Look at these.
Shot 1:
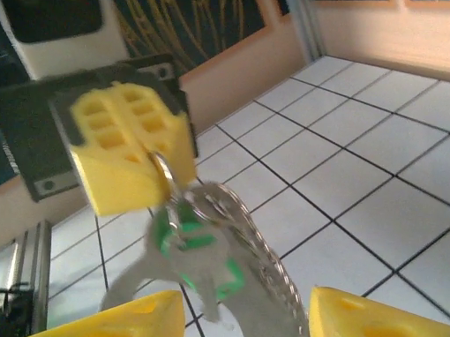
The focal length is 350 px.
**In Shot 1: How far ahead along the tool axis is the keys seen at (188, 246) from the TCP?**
4.3 cm from the fingertips.

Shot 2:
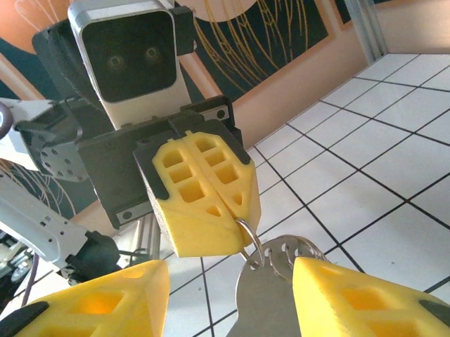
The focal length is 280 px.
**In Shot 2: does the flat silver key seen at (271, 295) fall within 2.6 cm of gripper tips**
nope

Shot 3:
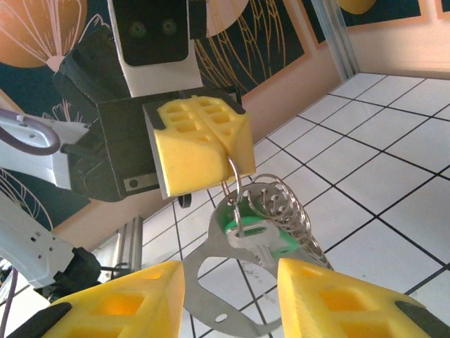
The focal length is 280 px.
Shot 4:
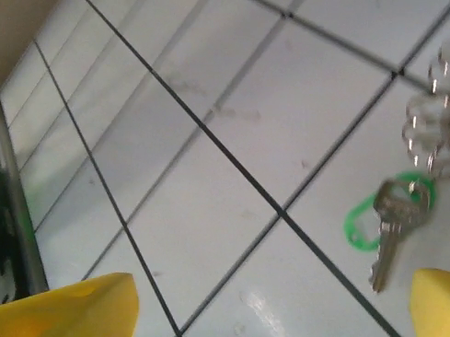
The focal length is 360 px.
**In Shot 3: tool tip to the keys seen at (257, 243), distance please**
Approximately 4.0 cm.

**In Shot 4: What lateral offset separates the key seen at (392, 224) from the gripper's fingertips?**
Roughly 5.8 cm to the right for the key seen at (392, 224).

